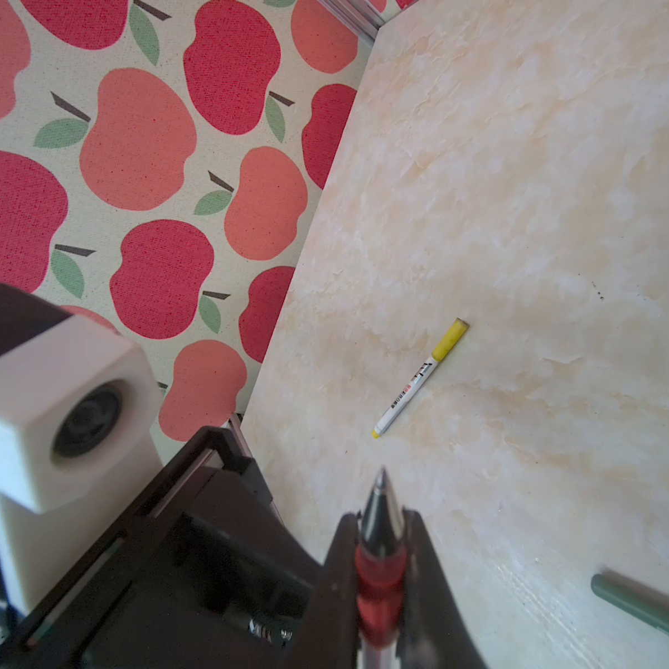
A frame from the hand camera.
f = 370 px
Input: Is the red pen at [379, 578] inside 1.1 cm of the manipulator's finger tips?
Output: no
